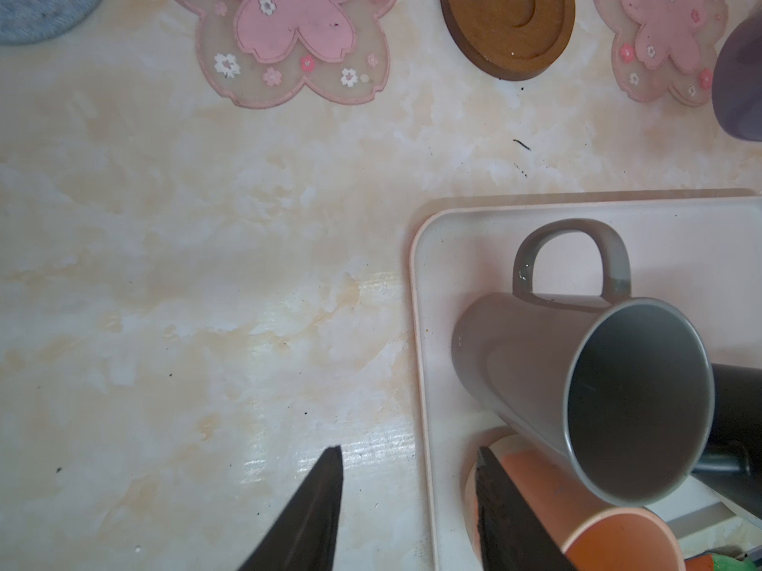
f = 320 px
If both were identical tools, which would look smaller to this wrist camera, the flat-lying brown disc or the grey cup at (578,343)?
the flat-lying brown disc
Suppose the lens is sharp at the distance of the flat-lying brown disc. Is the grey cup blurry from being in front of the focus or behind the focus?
in front of the focus
